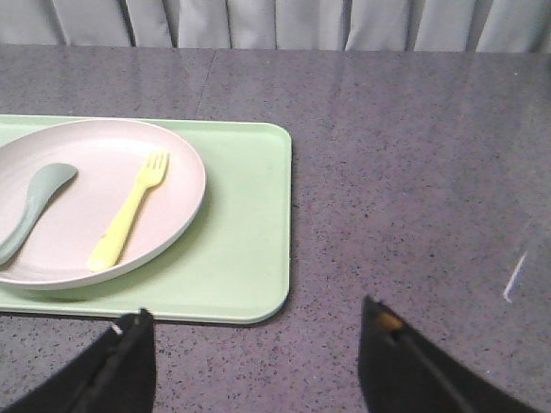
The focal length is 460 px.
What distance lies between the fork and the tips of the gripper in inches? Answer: 11.3
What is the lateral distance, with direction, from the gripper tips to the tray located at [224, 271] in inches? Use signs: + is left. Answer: +0.9
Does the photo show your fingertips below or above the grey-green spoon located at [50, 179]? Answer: below
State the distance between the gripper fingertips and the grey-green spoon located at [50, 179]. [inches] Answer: 15.0
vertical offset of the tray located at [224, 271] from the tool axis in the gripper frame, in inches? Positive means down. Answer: +4.1
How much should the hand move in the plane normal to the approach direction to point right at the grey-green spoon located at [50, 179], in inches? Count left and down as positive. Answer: +7.4, +2.0
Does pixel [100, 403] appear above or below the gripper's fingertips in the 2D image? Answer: below
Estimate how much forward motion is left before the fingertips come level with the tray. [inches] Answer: 9.4
